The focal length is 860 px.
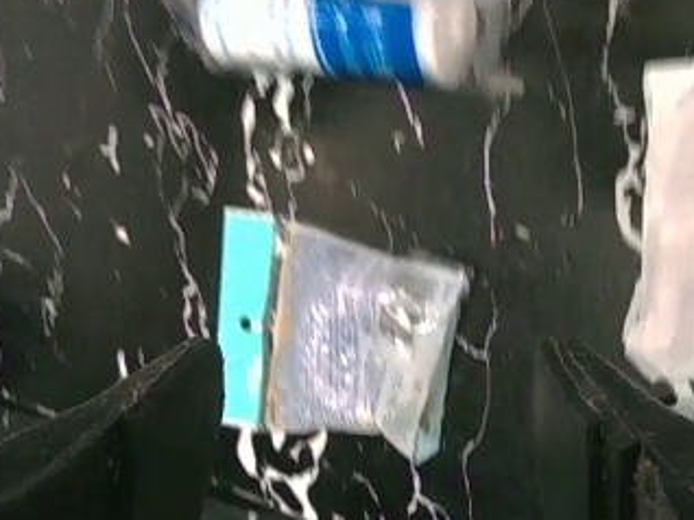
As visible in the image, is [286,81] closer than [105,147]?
Yes

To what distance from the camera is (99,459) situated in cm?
9.3

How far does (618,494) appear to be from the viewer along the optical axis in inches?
3.52

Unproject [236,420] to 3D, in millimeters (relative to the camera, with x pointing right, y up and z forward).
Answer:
(-40, -59, 323)

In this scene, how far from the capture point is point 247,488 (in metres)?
0.352

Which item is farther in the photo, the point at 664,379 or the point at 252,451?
the point at 252,451

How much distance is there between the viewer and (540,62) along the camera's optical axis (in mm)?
244

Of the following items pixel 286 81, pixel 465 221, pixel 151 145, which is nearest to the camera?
pixel 465 221

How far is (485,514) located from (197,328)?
0.433ft

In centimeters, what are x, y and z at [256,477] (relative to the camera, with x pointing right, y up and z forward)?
(-3.6, -8.7, 34.7)

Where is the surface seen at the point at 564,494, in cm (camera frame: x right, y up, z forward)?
(3.1, -3.3, 11.9)

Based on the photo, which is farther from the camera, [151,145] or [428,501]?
[151,145]

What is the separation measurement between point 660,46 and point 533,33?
1.44 inches

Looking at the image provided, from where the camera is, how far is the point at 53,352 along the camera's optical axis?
393mm

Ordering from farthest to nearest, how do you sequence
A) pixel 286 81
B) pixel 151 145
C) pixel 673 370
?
pixel 151 145 → pixel 286 81 → pixel 673 370

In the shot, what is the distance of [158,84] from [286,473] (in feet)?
0.509

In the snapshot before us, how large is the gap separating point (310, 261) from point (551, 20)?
0.114 meters

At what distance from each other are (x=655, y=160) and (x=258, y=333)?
0.155 meters

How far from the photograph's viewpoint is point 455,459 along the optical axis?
0.296 m

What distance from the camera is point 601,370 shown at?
121 mm

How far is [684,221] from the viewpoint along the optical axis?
22.2cm

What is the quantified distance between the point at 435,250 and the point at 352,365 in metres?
0.047

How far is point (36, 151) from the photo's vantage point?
0.365 meters
